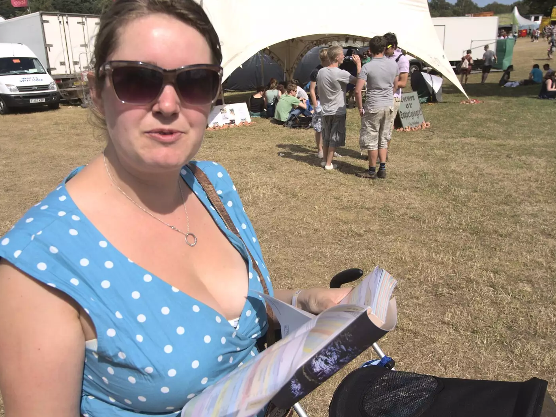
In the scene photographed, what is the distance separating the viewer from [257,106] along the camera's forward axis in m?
13.3

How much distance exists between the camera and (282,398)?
0.92m

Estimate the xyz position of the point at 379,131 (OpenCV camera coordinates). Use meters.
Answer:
(1.61, -1.22, 6.83)

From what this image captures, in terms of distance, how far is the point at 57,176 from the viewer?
7494 mm

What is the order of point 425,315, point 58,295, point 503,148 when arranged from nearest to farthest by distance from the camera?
1. point 58,295
2. point 425,315
3. point 503,148

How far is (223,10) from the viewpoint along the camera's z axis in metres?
11.5

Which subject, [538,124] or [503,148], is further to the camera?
[538,124]

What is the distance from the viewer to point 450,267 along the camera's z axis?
432 centimetres

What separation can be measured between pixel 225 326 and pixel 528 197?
6.14 metres

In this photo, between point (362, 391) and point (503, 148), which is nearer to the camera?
point (362, 391)

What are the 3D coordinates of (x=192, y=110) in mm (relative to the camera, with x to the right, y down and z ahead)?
(-246, -280, 1221)

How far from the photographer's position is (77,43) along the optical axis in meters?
16.5

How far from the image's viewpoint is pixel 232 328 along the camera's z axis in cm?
123

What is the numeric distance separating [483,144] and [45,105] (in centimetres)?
1587

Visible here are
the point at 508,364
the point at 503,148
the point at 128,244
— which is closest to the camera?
the point at 128,244

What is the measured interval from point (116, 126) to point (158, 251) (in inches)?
14.5

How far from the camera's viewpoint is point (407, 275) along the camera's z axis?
419cm

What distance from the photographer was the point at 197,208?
1531 millimetres

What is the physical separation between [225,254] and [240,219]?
22 cm

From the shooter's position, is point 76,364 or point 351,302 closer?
point 76,364

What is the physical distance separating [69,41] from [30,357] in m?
18.4

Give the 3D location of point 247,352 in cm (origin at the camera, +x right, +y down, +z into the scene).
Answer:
(-10, 45, 133)

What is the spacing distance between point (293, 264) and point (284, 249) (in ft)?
1.20
